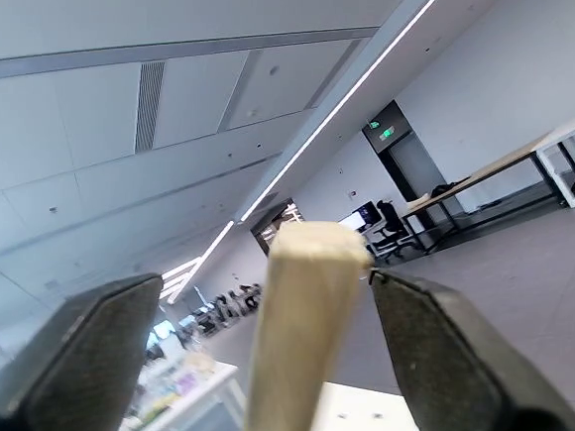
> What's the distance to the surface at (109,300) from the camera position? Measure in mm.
65
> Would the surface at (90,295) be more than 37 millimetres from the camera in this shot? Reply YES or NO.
YES
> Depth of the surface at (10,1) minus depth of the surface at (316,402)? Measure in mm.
1090
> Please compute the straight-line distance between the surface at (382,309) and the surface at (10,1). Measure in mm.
1787
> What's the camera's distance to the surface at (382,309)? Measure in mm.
87
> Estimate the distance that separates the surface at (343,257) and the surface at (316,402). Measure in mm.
48
